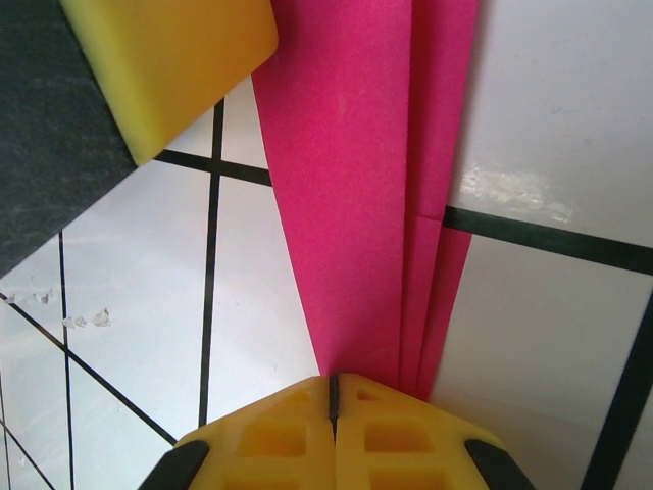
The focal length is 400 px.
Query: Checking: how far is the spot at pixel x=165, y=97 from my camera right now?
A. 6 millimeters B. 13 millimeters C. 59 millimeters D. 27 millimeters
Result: C.
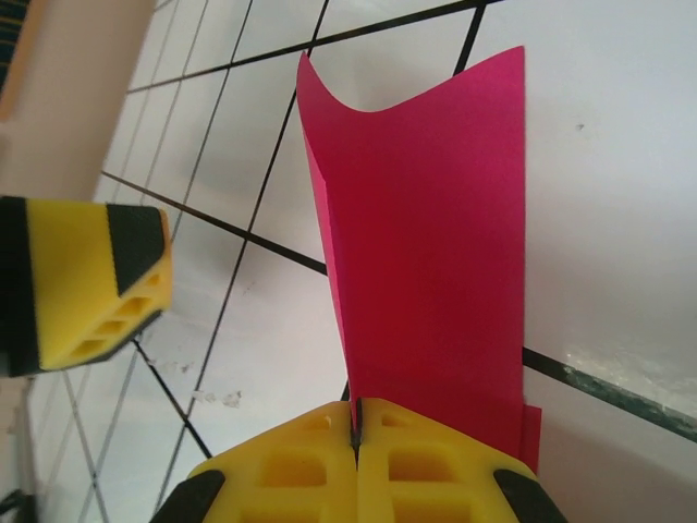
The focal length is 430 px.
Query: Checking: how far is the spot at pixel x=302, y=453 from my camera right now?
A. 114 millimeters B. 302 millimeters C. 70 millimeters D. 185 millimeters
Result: C.
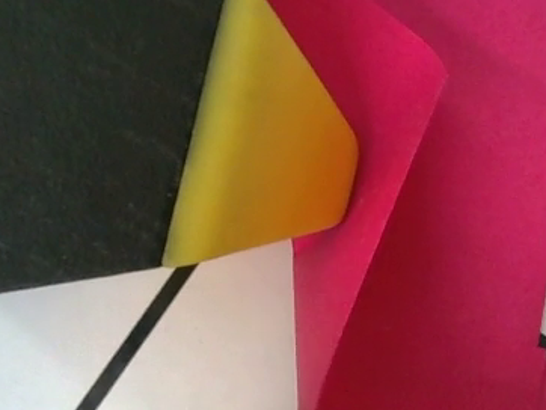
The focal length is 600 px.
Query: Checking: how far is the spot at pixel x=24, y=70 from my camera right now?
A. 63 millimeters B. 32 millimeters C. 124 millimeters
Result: A.
